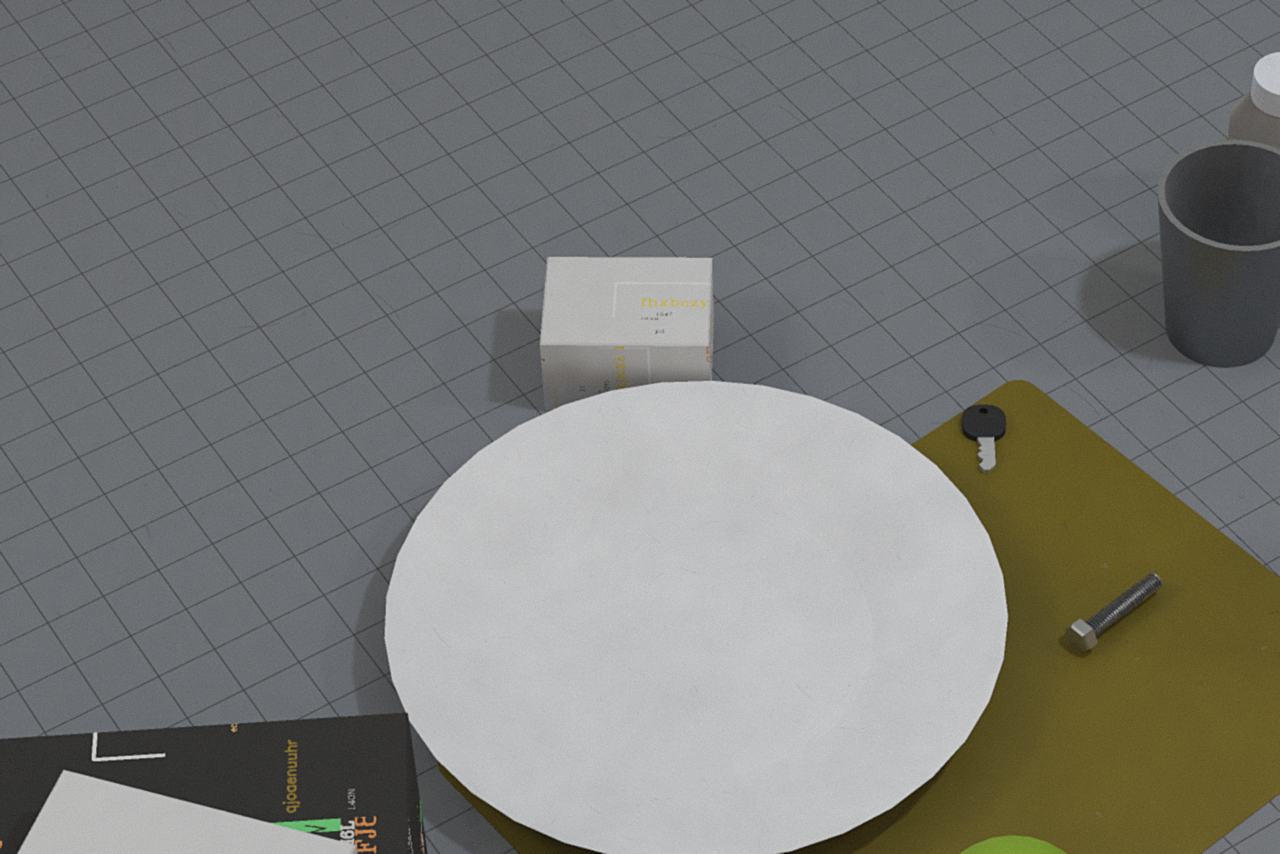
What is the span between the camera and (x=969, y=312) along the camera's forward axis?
149.0 centimetres

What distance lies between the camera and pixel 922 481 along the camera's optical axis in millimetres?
1393

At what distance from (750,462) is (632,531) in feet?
0.202

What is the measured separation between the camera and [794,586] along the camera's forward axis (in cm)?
137.7

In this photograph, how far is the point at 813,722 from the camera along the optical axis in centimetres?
132.7

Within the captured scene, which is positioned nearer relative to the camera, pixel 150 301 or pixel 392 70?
pixel 150 301

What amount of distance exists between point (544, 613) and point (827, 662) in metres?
0.122

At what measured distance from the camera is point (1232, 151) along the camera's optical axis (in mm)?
1441

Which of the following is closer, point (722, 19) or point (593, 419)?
point (593, 419)

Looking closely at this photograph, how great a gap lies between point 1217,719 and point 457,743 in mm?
310

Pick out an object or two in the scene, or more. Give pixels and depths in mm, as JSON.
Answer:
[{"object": "box", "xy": [624, 324], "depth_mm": 1431}, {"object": "bolt", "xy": [1111, 613], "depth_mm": 1355}]

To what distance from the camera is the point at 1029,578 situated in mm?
1381

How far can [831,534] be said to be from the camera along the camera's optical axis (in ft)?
4.573

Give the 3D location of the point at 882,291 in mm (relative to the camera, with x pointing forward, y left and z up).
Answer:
(1501, -112, 63)

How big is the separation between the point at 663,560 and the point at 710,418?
0.074m

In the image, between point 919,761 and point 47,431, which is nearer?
point 919,761

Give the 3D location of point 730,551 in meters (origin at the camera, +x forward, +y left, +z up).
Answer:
(1.391, -0.039, -0.053)

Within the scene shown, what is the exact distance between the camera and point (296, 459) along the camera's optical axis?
1.442m
